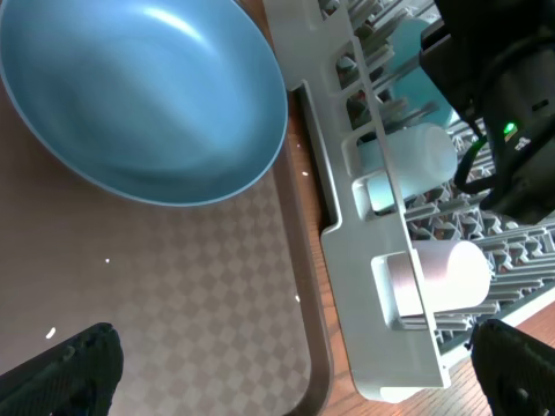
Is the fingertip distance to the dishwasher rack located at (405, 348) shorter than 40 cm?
yes
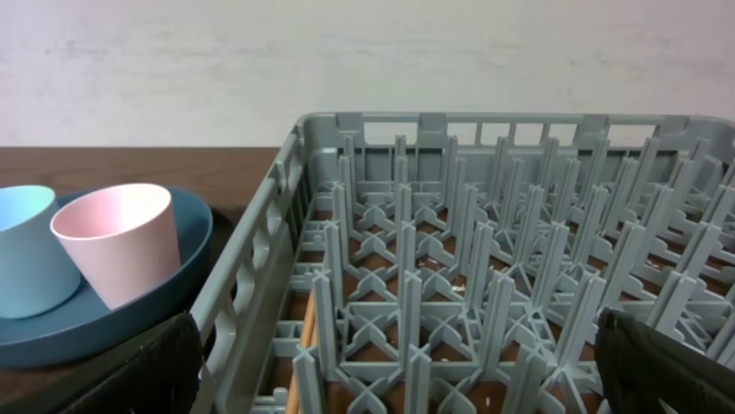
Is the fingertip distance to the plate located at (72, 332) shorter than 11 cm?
no
